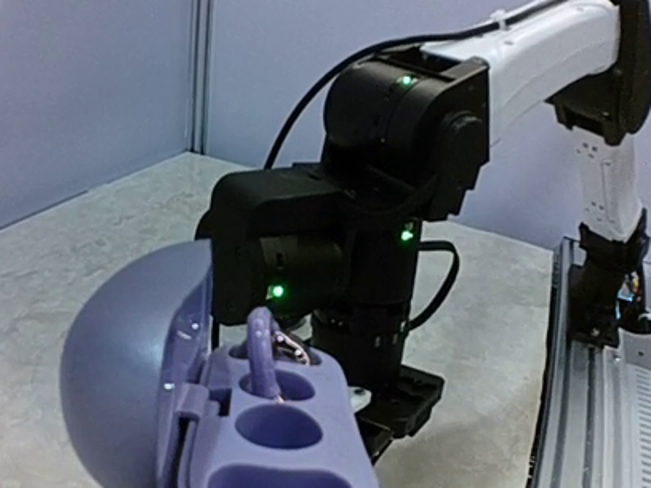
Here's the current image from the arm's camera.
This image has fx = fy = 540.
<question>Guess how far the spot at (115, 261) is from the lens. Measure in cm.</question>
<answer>63.7</answer>
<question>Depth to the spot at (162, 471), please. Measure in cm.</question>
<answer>6.5</answer>
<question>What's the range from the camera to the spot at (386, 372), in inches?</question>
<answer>12.2</answer>
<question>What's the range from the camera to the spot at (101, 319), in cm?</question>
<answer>7.6</answer>
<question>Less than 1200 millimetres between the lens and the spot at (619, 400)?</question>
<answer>yes</answer>
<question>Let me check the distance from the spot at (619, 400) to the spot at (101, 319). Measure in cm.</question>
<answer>57.6</answer>
